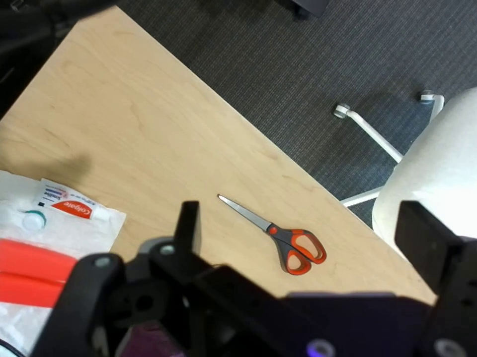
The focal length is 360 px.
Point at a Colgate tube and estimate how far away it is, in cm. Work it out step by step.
Location: (74, 205)
Opposite edges: (70, 214), (77, 191)
Apparent size = √((77 − 70)² + (214 − 191)²) = 24 px
Actual size ≈ 3.2 cm
Depth = focal length × actual size ÷ apparent size = 360 × 3.2 ÷ 24 = 48.0 cm
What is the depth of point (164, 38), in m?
1.186
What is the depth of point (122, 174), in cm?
50.9
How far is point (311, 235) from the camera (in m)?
0.587
